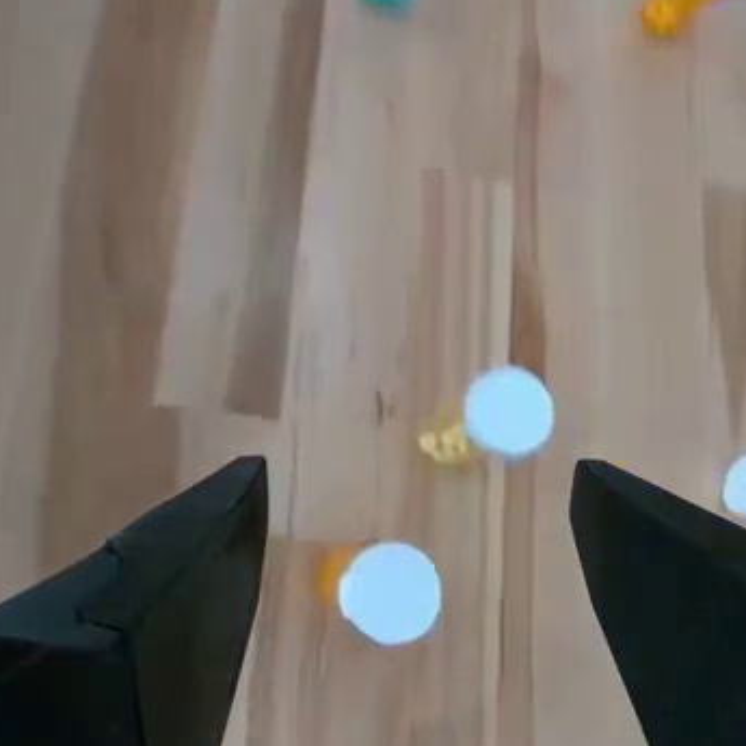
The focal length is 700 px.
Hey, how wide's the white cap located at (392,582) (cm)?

The white cap located at (392,582) is roughly 2.7 cm across.

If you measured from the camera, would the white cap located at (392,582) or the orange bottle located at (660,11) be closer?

Between the white cap located at (392,582) and the orange bottle located at (660,11), the one more in the foreground is the white cap.

